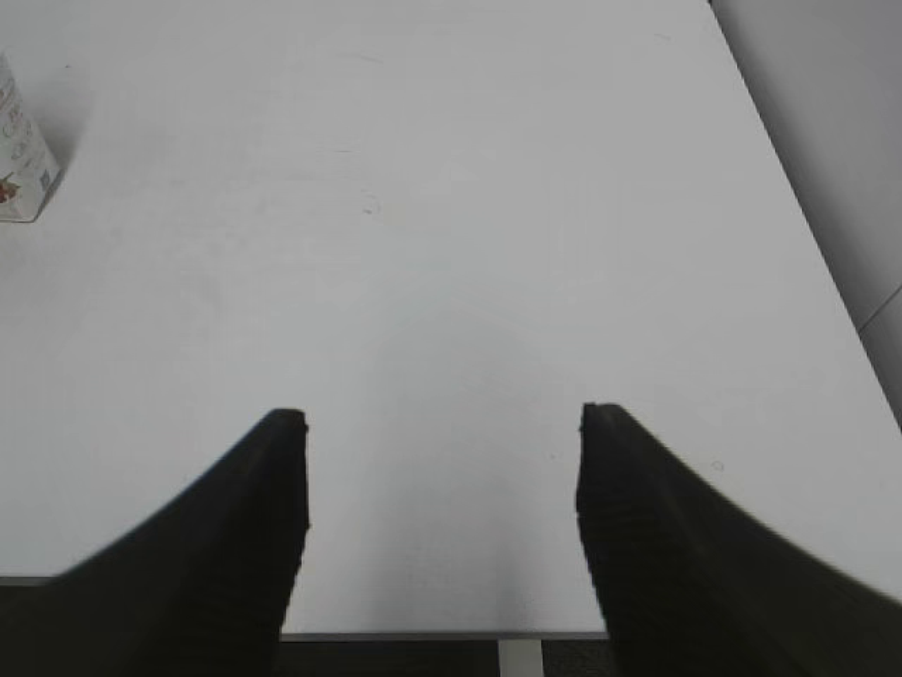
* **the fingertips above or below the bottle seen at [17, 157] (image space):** Below.
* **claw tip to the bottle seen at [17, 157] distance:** 40.1 cm.
